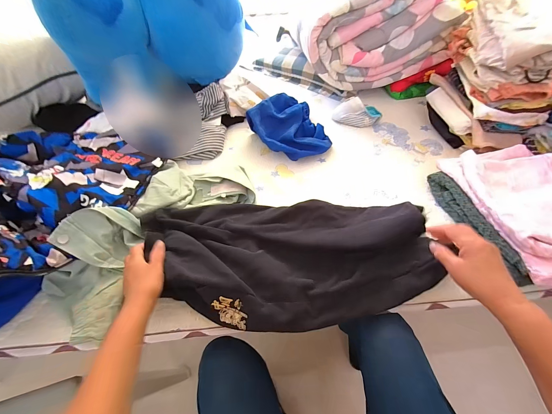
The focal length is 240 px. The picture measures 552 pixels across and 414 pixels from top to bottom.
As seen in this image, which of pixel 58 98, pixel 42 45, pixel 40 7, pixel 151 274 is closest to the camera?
pixel 151 274

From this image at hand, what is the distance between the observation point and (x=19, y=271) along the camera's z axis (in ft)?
1.301

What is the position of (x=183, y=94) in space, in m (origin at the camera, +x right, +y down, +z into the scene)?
(-0.324, -0.396, 0.835)

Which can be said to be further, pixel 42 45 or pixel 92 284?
pixel 42 45

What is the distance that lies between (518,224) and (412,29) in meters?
0.723

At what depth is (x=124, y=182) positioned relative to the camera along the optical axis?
0.575 metres

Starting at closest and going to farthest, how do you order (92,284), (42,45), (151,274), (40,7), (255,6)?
1. (151,274)
2. (92,284)
3. (40,7)
4. (42,45)
5. (255,6)

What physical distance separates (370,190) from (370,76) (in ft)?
1.680

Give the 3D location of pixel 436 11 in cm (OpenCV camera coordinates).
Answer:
(52.3, -63.7, 77.0)

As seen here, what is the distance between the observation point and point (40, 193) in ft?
1.565

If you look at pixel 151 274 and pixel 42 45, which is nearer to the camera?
pixel 151 274

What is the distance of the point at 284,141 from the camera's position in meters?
0.692

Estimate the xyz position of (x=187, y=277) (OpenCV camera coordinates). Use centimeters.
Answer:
(-15.5, 12.4, 41.9)

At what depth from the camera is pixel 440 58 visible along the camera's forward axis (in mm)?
843

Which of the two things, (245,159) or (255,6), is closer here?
(245,159)

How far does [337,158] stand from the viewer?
28.31 inches

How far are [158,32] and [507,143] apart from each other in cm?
106.4

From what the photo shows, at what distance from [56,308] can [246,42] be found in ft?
4.454

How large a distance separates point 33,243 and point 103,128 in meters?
0.446

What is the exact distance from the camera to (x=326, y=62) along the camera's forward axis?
0.846 meters

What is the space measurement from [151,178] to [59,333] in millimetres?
364

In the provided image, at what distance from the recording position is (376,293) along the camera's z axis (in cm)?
45.2

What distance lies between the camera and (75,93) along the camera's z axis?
2.759 ft
